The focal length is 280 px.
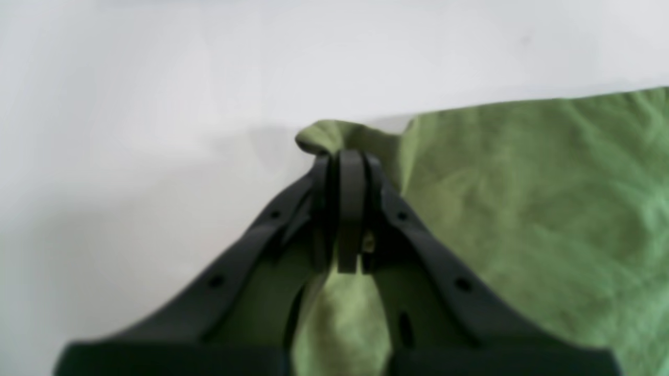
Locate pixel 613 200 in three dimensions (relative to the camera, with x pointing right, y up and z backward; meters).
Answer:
(0.146, -0.005, -0.150)

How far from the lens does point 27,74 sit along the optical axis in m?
0.152

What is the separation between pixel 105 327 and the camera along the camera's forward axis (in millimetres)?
132

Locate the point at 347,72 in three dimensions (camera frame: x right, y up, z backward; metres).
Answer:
(0.004, 0.065, -0.156)

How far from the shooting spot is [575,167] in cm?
15.4

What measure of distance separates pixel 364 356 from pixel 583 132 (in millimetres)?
167

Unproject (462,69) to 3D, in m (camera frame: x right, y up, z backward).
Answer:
(0.069, 0.068, -0.158)

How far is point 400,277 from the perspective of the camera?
0.081 metres

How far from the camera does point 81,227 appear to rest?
14.1cm

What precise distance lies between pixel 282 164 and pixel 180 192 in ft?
0.176

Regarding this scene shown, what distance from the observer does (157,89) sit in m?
0.152

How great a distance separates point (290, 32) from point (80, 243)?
15.5cm

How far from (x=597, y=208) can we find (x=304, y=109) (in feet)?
0.543

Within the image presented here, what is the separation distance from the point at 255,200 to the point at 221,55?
83 mm

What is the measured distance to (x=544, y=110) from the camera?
0.156 metres

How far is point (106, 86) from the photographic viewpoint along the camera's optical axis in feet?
0.497

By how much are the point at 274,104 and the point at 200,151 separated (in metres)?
0.046

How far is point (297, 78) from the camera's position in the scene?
0.508 feet
